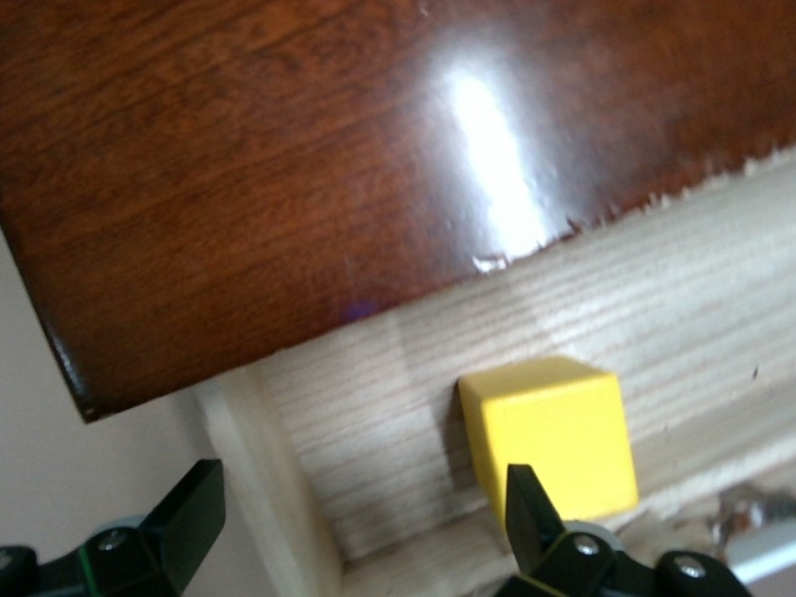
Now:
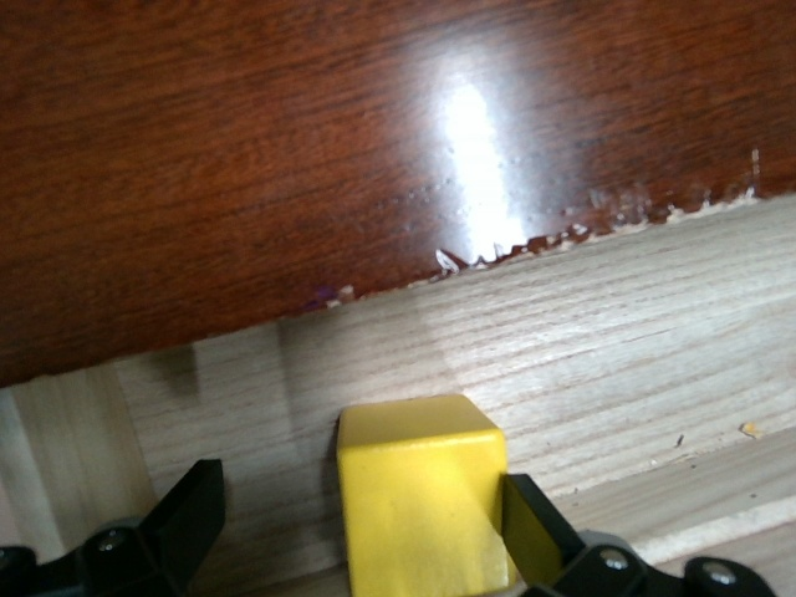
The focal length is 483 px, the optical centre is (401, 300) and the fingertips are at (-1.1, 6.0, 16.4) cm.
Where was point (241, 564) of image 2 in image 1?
[383, 520]
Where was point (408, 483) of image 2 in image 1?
[542, 424]
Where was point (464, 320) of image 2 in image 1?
[550, 287]
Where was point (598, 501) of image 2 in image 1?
[687, 434]
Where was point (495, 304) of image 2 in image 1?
[576, 269]
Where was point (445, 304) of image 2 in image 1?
[532, 275]
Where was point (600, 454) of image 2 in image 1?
[684, 392]
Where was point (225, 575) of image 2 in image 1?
[371, 531]
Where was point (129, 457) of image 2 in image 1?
[282, 437]
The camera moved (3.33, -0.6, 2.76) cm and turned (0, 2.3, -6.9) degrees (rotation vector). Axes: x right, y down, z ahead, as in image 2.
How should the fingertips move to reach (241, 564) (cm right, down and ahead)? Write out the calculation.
Same point in image 1: (383, 520)
Lens distortion: small
Without the rotation = (383, 520) rotated by (0, -2.3, 6.9) degrees = (337, 516)
Parallax in x = 337 − 241 = 96 px
Pixels from centre = 337 − 401 = -64 px
Depth = (focal length × move right − pixels from centre × move ahead) ÷ parallax = (483 × 3.33 − (-64) × 2.76) ÷ 96 = (1608.39 − (-176.64)) ÷ 96 = 1785.03 ÷ 96 = 18.6 cm
Right of the camera = (x − centre x) × depth ÷ focal length = (241 − 401) × 18.6 ÷ 483 = -6.2 cm
Down from the camera = (y − centre y) × depth ÷ focal length = (564 − 300) × 18.6 ÷ 483 = 10.2 cm
Offset = (right, down, depth) − fingertips = (-6.2, 10.2, 18.6) − (-1.1, 6.0, 16.4) = (-5.1, 4.2, 2.2) cm
Between the fingers? no
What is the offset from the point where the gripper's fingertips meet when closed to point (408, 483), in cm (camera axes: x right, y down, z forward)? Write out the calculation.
Same point in image 1: (542, 424)
Lens distortion: small
Without the rotation = (542, 424) rotated by (0, -2.3, 6.9) degrees = (506, 437)
Parallax in x = 506 − 408 = 98 px
Pixels from centre = 506 − 401 = 105 px
Depth = (focal length × move right − pixels from centre × move ahead) ÷ parallax = (483 × 3.33 − 105 × 2.76) ÷ 98 = (1608.39 − 289.8) ÷ 98 = 1318.59 ÷ 98 = 13.5 cm
Right of the camera = (x − centre x) × depth ÷ focal length = (408 − 401) × 13.5 ÷ 483 = 0.2 cm
Down from the camera = (y − centre y) × depth ÷ focal length = (483 − 300) × 13.5 ÷ 483 = 5.1 cm
Offset = (right, down, depth) − fingertips = (0.2, 5.1, 13.5) − (-1.1, 6.0, 16.4) = (1.3, -0.9, -2.9) cm
Between the fingers? maybe
